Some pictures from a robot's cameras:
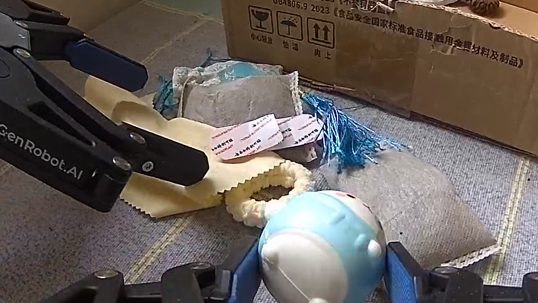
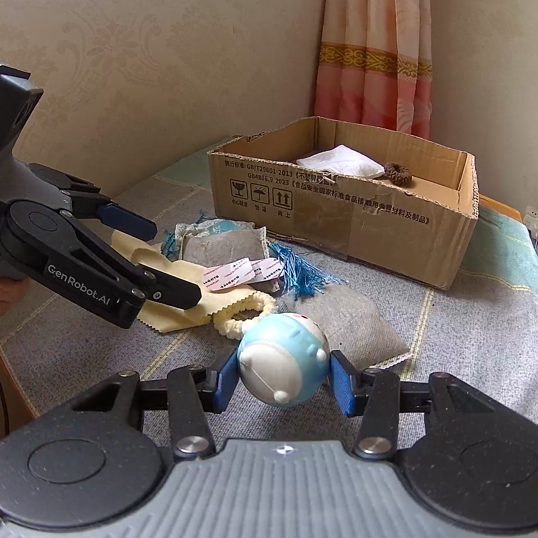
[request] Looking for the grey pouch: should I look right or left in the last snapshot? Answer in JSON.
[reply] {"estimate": "right"}
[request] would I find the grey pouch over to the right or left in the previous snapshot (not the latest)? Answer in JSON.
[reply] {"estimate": "right"}
